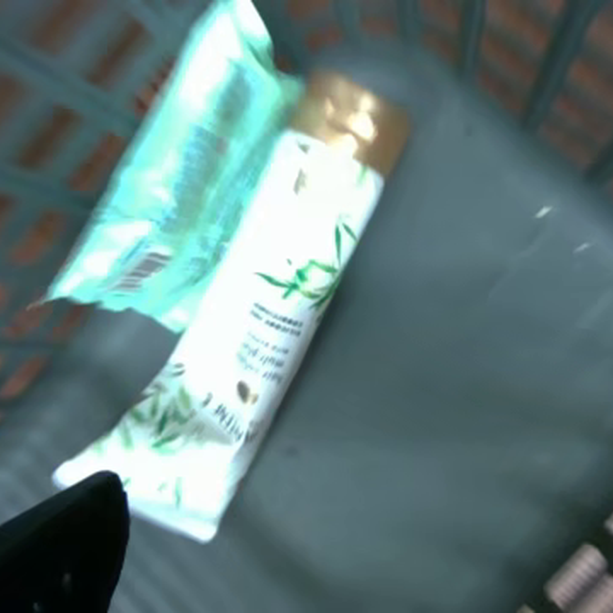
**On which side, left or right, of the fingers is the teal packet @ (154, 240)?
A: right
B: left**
B

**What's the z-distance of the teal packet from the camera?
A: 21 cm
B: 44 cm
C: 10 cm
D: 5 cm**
A

